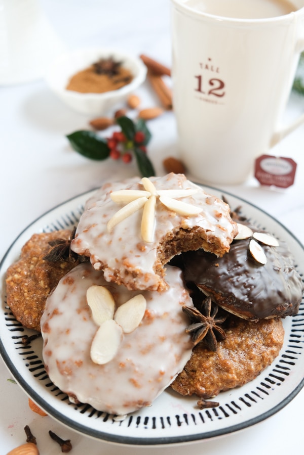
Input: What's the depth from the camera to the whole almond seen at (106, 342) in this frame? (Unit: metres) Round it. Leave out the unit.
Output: 0.33
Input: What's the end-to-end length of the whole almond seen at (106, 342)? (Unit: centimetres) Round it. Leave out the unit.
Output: 2
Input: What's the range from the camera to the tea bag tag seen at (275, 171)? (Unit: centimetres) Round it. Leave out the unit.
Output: 48
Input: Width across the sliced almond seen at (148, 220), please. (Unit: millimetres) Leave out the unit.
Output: 6
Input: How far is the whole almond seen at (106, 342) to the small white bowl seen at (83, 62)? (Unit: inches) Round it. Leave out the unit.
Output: 13
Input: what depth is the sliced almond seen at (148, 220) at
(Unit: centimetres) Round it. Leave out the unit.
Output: 35
